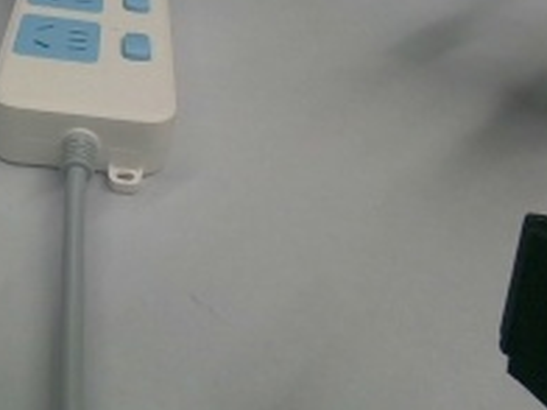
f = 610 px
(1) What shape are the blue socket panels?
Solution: Rectangular
(2) What is the depth value of the power strip @ 79,37? In cm, please. Digits only.
Solution: 24.5
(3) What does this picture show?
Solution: It shows part of a white and blue power strip with a grey cable on a grey surface, with something dark at the right edge.
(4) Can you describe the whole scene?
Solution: A white power strip with light blue sockets and switches lies on a plain grey surface, at the upper left. A thick grey cable runs from its end down to the bottom edge of the photo. A dark object pokes in at the right edge, and there are soft shadows at the upper right.
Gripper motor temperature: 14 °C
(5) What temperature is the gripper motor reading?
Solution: 14 °C
